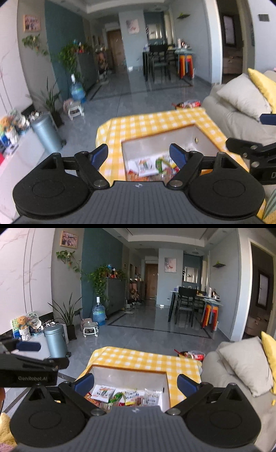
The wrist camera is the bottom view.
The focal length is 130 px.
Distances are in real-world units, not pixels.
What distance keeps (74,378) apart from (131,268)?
485.8 cm

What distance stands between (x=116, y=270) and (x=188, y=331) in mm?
2558

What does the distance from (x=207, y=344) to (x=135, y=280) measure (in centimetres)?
429.3

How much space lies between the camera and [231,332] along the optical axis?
1.92 metres

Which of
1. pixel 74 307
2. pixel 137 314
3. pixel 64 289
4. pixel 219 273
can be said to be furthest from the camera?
pixel 137 314

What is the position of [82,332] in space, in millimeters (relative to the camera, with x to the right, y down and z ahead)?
(-956, -205, 2175)

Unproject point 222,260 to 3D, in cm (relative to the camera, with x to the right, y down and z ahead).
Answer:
(201.8, -195.9, 204.5)

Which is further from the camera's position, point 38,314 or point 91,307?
point 91,307

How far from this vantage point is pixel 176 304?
314.6 cm

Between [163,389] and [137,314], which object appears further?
[137,314]

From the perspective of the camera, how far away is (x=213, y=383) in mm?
670

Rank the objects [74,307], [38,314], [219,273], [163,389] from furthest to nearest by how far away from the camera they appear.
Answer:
[219,273], [74,307], [38,314], [163,389]

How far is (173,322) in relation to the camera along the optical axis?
116.72 inches

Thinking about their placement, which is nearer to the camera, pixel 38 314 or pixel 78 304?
pixel 38 314

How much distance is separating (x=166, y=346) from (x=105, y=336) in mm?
986

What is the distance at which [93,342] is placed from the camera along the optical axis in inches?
73.33

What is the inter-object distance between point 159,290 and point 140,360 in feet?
14.67

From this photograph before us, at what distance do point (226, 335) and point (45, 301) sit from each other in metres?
3.18

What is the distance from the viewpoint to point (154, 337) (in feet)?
6.97

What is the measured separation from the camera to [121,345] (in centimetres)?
181.9

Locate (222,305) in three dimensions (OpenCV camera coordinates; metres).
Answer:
(1.821, -0.825, 2.203)

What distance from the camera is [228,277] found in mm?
1920

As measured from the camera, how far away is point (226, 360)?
719 millimetres
